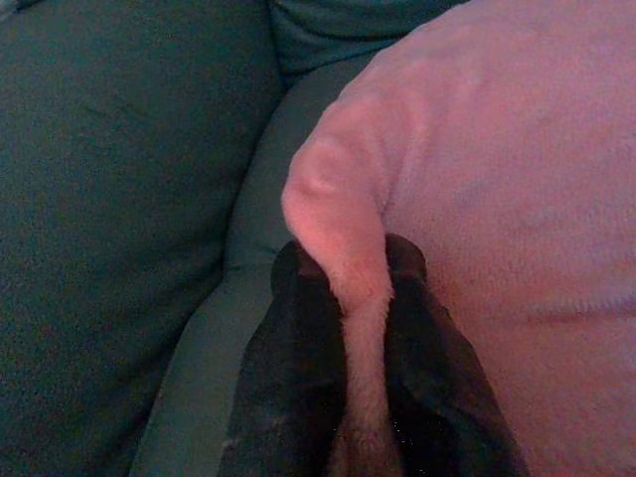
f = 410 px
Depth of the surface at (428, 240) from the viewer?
Roughly 4.1 inches
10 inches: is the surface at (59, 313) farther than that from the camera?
No
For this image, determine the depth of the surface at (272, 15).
Roughly 15.5 inches
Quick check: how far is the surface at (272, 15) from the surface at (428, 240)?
Roughly 14.6 inches
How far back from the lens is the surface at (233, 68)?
Roughly 12.2 inches
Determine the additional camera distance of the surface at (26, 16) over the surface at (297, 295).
Roughly 6.8 inches
